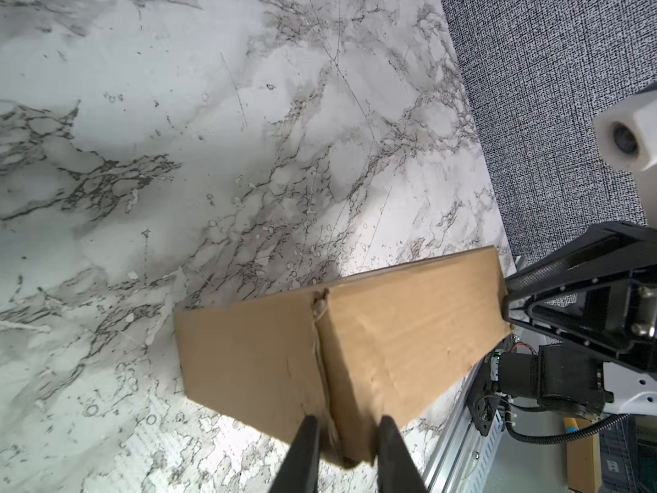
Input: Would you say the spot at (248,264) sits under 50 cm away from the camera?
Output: yes
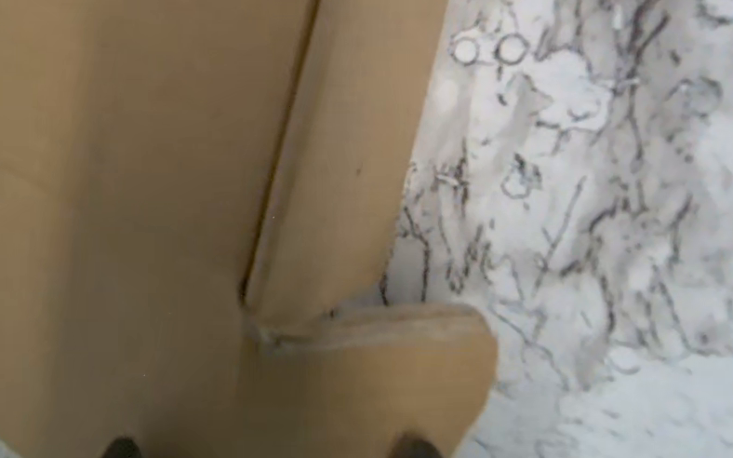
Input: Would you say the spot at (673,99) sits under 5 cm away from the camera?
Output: no
